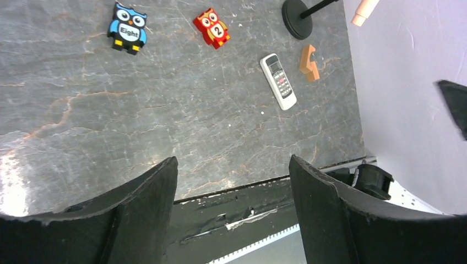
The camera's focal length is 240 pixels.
the blue owl toy at 127,32 forward distance from tips along the gripper's pointing direction ... 0.271 metres
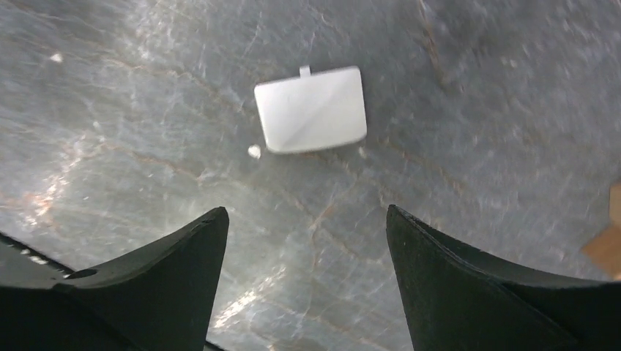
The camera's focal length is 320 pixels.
the narrow white slab at 311,105 forward distance from tips along the gripper's pointing direction ... 0.038 metres
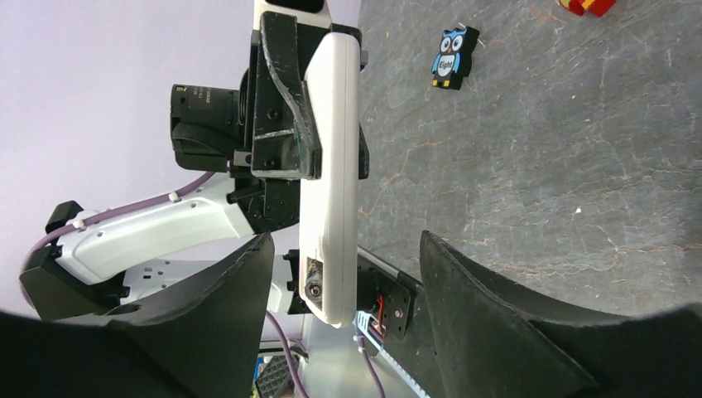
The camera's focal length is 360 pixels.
the blue owl toy at 452,62 forward distance from tips along the gripper's pointing direction ... 0.313 metres
